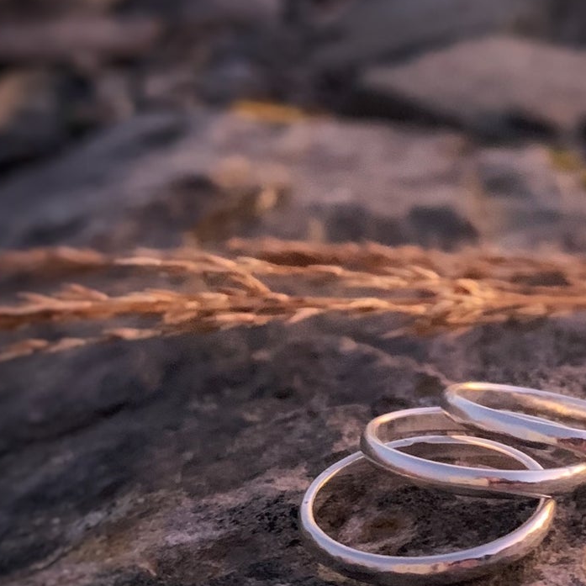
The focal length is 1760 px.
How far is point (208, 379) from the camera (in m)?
0.176
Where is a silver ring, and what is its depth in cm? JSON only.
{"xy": [440, 558], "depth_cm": 14.6}
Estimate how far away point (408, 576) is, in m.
0.147
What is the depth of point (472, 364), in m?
0.174
